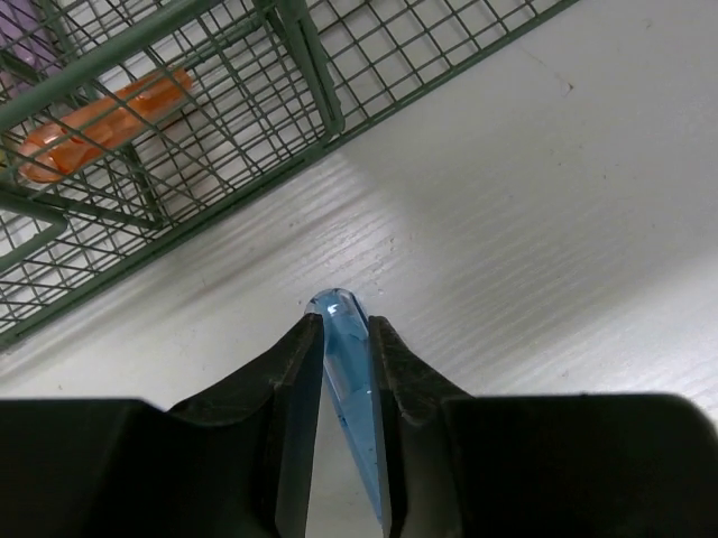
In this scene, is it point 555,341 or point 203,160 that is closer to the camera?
point 555,341

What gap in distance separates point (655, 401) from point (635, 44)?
181 mm

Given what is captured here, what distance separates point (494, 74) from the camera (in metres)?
0.17

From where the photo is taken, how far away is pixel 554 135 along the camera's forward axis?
0.16m

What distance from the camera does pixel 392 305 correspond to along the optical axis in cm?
16.3

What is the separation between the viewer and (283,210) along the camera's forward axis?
6.80 inches

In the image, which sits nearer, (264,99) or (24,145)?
(24,145)

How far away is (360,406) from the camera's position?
15.0cm

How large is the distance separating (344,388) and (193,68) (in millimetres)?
144

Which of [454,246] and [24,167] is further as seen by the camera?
[454,246]

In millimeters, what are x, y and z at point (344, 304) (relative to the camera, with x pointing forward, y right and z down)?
(157, -6, 10)

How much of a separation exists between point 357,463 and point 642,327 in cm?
11.1

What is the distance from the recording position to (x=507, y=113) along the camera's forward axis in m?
0.17

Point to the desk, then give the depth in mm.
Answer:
(539, 224), 160 mm

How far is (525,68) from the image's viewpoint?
16.8 centimetres

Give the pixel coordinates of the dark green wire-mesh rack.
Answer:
[224,101]

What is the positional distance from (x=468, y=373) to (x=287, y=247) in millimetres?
82

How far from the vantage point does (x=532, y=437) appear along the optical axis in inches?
1.25

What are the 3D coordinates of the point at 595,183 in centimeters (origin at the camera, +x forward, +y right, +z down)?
(16.0, 8.5, -3.4)
